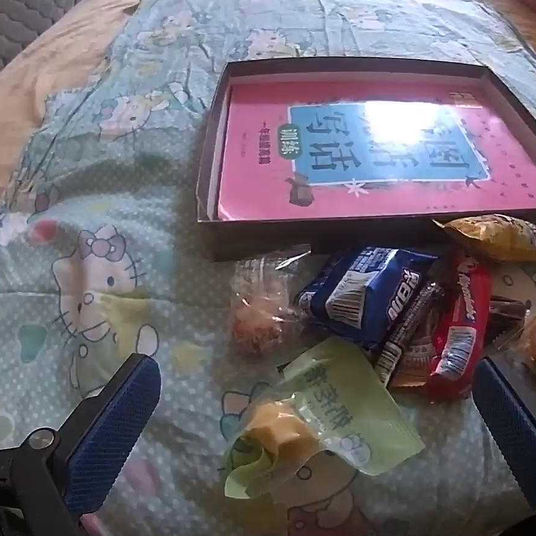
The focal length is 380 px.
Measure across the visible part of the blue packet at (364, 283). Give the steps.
True size: about 5.6 cm
Endpoints: (331, 331), (389, 248)
Size in the image = sqrt((389 - 331)^2 + (331 - 248)^2) = 101 px
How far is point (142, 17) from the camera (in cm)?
48.7
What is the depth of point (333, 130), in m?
0.33
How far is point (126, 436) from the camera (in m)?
0.08
